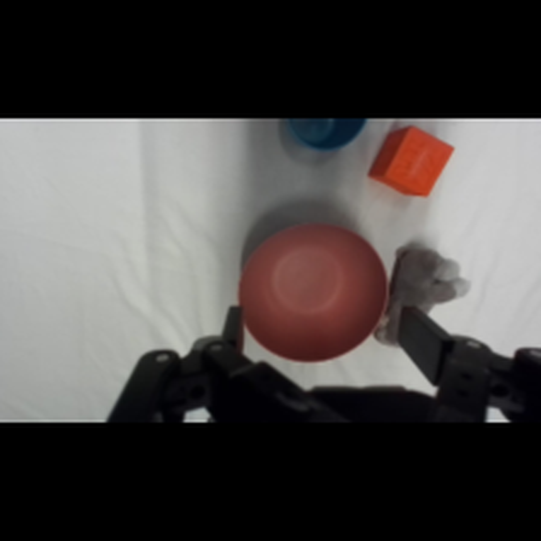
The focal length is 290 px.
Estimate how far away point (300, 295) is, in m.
0.41
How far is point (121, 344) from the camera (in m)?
0.43
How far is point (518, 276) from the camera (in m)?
0.41
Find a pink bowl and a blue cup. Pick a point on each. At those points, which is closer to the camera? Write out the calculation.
Pink bowl: pixel (312, 291), depth ≈ 40.3 cm
Blue cup: pixel (322, 131), depth ≈ 34.6 cm
Compare the depths: 34.6 < 40.3
Closer to the camera: blue cup
